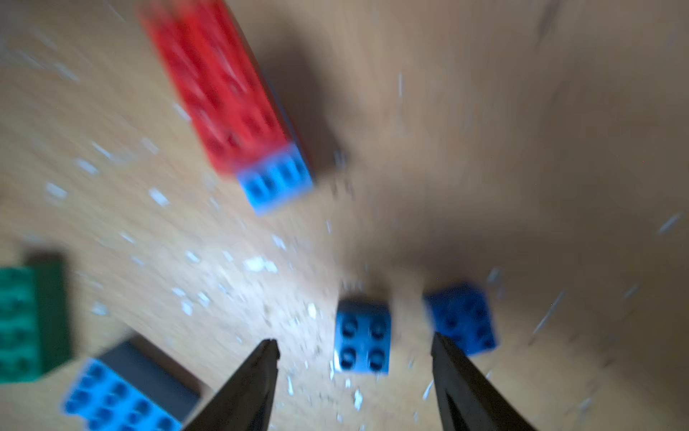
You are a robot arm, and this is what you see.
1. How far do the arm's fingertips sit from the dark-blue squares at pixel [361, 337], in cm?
4.3 cm
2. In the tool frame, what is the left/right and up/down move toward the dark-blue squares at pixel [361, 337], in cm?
0.7 cm right; 3.0 cm down
